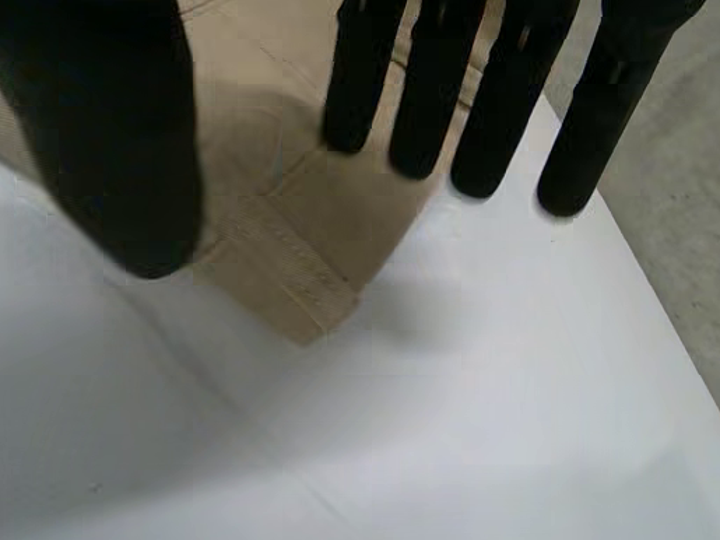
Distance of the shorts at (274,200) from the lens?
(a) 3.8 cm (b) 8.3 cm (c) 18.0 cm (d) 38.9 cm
c
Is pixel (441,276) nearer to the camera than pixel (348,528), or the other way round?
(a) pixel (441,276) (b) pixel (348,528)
b
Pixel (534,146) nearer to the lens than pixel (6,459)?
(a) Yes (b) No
b
